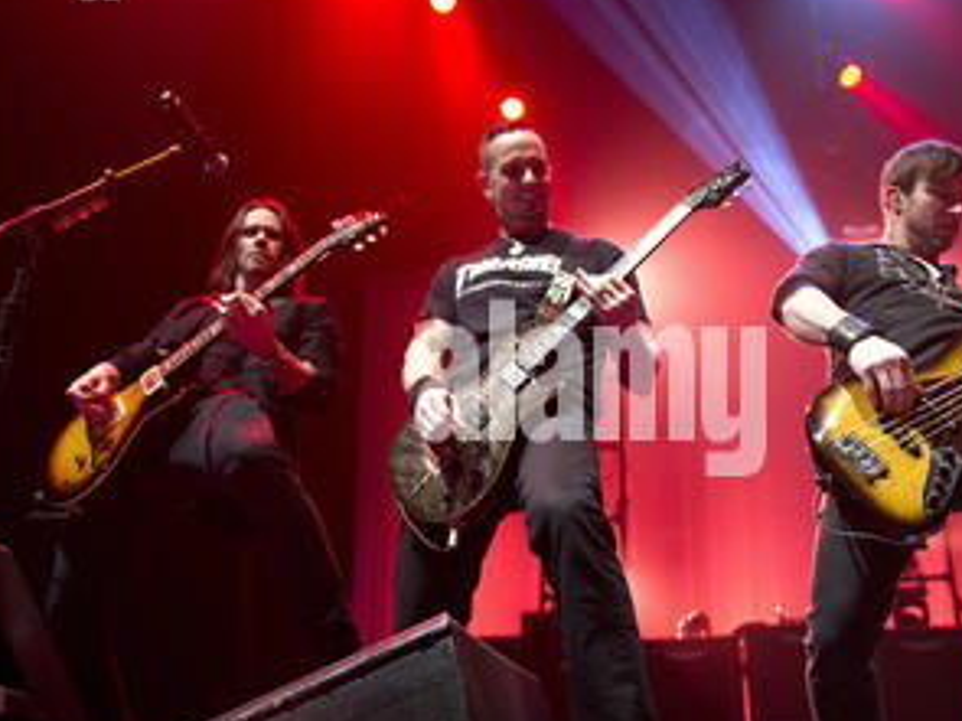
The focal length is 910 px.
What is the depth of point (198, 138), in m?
3.50
